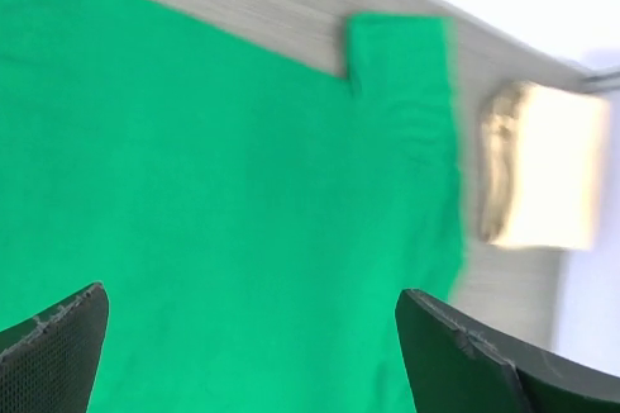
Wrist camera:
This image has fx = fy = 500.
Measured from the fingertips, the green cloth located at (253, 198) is 12.6 in away.
